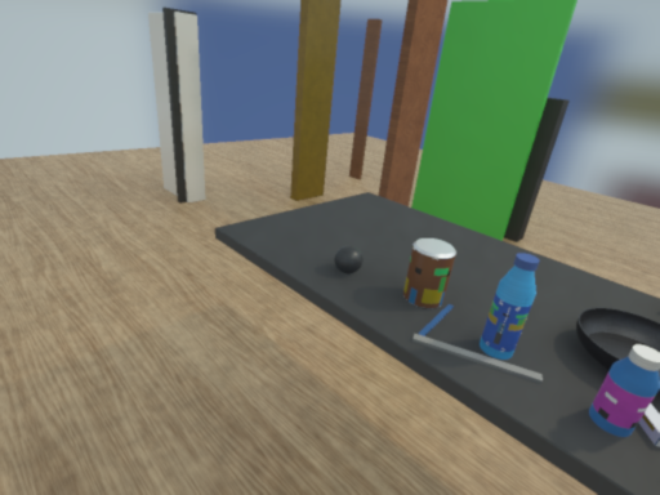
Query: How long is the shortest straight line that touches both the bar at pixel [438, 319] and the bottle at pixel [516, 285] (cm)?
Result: 7.2
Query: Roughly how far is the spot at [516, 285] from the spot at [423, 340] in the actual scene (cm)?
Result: 16.0
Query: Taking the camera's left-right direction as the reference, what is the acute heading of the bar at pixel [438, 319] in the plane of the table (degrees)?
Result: 51
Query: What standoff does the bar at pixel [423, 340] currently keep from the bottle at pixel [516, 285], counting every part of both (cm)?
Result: 1.1
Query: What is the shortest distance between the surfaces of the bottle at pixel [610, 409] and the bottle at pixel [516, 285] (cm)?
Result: 11.4
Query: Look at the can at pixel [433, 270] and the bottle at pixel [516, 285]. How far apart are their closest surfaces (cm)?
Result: 9.5
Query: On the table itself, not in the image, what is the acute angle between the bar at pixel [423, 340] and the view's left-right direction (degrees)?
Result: 23
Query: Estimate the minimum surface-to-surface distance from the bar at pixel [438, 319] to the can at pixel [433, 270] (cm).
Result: 0.8
